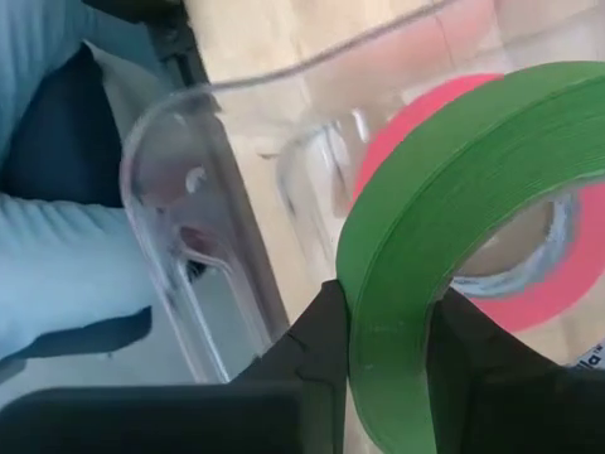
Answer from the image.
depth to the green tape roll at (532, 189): 7.2 centimeters
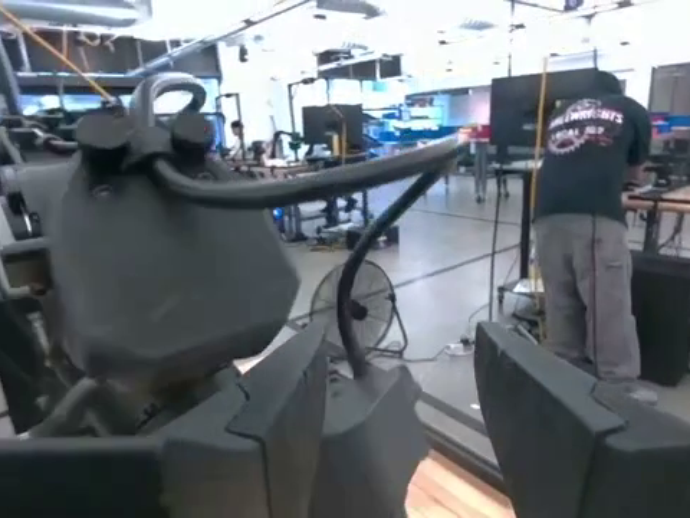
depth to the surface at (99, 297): 11.8 centimeters
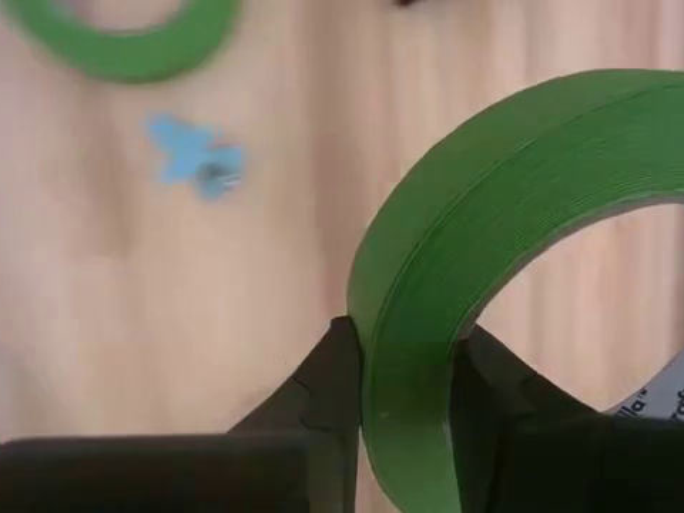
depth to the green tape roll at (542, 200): 7.6 centimeters
